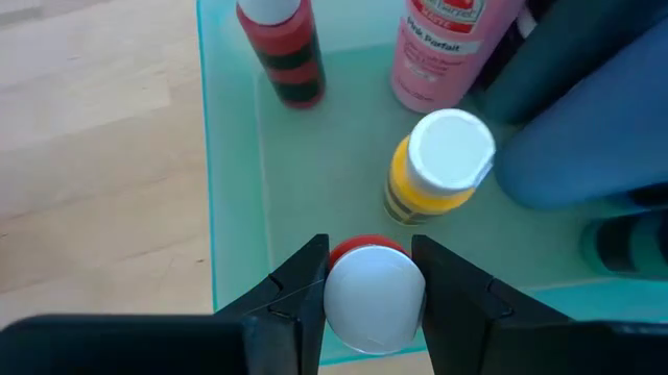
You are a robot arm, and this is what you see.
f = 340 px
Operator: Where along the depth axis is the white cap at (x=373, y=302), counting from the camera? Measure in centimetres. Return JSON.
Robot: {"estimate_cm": 8.4}
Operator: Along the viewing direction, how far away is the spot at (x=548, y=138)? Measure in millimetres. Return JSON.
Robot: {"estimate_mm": 148}
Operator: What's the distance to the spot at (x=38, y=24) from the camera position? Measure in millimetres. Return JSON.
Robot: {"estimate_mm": 245}
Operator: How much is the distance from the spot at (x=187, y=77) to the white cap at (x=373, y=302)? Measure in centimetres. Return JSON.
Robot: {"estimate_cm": 21.3}
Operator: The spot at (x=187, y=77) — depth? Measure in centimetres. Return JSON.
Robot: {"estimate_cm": 23.1}
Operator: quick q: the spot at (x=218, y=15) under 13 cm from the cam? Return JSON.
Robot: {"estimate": false}
